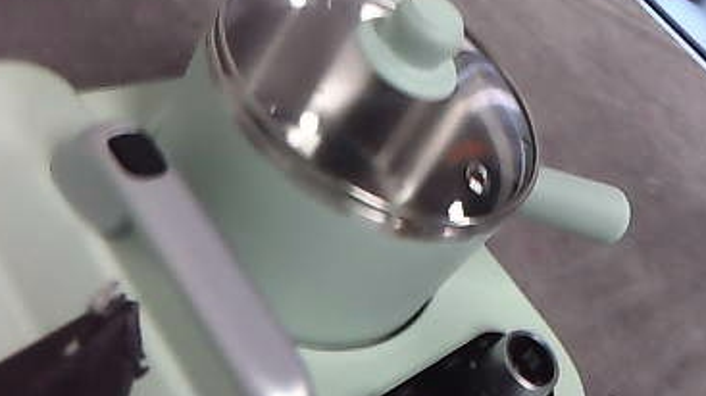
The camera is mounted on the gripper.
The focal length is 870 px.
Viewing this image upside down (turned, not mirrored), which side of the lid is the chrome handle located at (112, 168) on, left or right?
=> Right.
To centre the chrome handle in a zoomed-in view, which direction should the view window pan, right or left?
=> Left.
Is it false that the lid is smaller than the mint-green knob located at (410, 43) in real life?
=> Yes.
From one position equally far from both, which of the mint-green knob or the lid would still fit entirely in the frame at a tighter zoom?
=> The mint-green knob.
